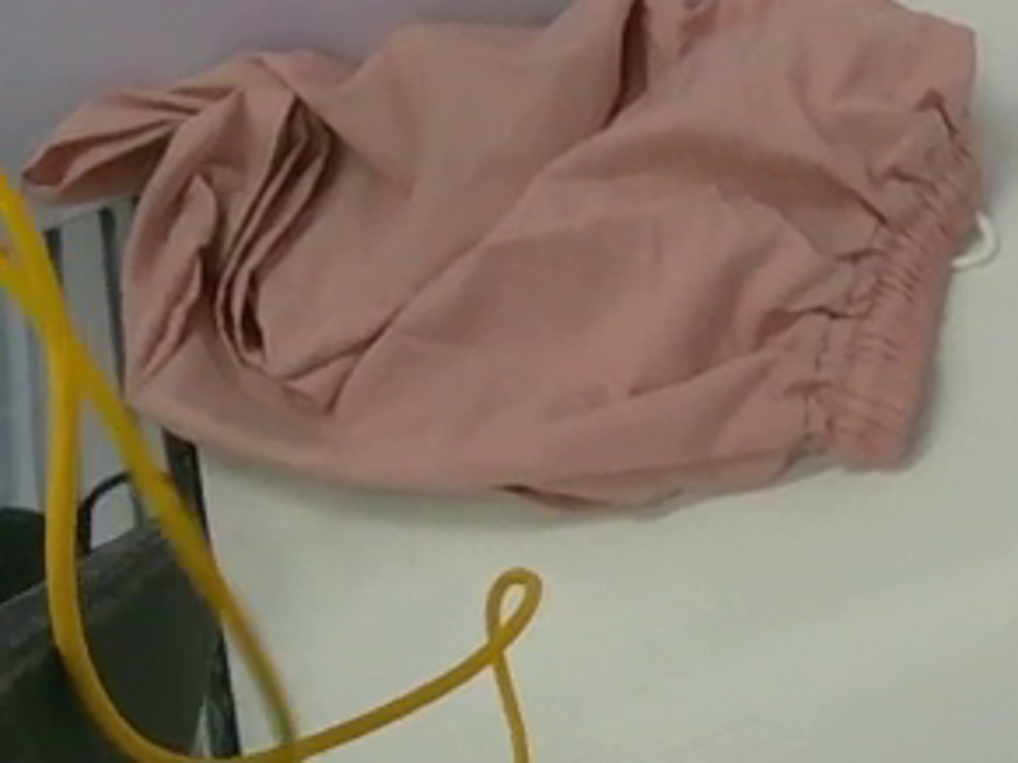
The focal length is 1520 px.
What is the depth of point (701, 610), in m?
0.566
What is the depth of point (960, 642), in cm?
53.6
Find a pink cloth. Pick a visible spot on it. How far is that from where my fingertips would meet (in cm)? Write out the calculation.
Where the fingertips would meet: at (627, 546), depth ≈ 15.0 cm
Pink cloth: at (543, 257), depth ≈ 60.7 cm
Ahead = object depth - fingertip depth = 60.7 - 15.0 = 45.7 cm
Right of the fingertips ≈ -3.8 cm
Down from the fingertips ≈ -6.4 cm
Straight-line distance = √(ahead² + right² + down²) = √(45.7² + (-3.8)² + (-6.4)²) = 46.3 cm
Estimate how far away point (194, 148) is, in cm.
70.3
